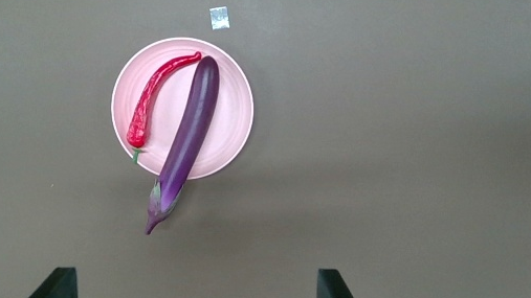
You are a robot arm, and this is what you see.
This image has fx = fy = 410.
Input: Along the direction of approach, how far does the plate at x=231, y=114 lie ahead of the tips?
Output: Approx. 41.6 centimeters.
Input: how far left right up down to get on the plate at x=231, y=114
Output: Right by 2.0 centimeters, then up by 4.1 centimeters.
